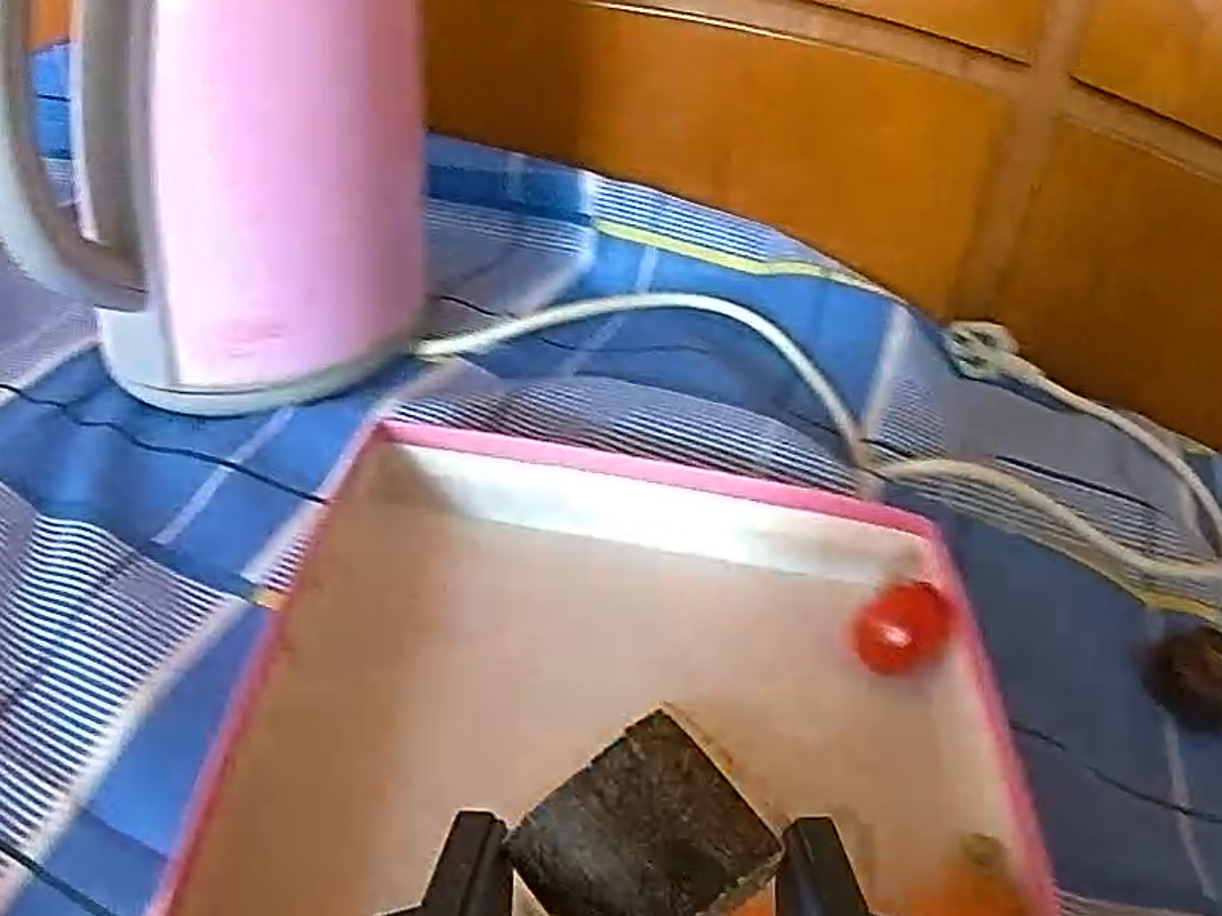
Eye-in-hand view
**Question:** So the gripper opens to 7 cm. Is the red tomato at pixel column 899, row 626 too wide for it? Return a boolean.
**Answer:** false

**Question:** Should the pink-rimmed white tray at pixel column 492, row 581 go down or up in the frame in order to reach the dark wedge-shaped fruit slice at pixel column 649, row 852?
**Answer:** down

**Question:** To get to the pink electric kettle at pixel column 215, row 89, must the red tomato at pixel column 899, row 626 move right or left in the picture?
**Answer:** left

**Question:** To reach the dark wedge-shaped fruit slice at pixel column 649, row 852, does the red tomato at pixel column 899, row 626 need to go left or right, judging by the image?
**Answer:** left

